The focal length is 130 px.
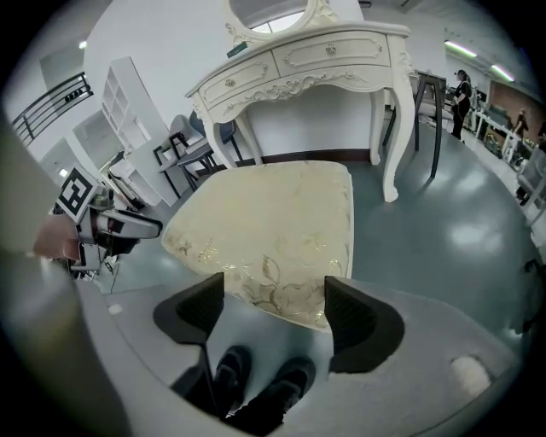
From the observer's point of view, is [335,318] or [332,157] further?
[332,157]

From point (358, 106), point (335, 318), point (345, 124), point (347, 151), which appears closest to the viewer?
point (335, 318)

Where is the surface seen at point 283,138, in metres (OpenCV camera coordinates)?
(0.077, -0.601, 0.935)

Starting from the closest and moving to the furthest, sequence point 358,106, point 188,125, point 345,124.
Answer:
1. point 358,106
2. point 345,124
3. point 188,125

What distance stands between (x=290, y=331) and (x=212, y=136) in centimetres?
97.6

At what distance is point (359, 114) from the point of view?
62.1cm

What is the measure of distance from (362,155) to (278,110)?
2.287 ft

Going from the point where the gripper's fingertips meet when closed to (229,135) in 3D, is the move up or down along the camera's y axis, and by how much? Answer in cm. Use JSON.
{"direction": "up", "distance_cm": 62.6}

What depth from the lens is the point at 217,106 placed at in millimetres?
469

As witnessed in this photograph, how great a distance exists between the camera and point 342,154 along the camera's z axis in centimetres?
87.1

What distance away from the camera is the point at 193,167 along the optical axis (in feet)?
4.78

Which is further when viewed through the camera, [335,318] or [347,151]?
[347,151]

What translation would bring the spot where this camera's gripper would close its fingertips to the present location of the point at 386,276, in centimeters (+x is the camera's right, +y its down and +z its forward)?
(44.7, 19.2, 27.8)

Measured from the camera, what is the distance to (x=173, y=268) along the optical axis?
2.290ft

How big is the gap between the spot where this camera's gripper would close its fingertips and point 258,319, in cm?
49.0

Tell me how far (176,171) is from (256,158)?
990mm

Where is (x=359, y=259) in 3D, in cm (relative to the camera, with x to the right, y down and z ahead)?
(35.6, 18.5, 46.5)

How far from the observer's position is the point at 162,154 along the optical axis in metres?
1.05

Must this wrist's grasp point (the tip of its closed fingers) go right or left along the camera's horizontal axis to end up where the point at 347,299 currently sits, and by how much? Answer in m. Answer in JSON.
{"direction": "right", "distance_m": 0.046}

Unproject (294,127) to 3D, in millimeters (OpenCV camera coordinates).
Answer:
(153, -640, 840)

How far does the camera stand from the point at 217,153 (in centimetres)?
69.1

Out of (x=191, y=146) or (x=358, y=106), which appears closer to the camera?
(x=358, y=106)

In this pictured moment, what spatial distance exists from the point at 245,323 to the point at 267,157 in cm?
117.3

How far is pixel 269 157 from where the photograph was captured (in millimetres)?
1101

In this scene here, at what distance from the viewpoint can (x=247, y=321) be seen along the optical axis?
0.43 m

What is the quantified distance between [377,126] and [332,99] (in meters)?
0.33

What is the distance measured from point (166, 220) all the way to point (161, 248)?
14.46 inches
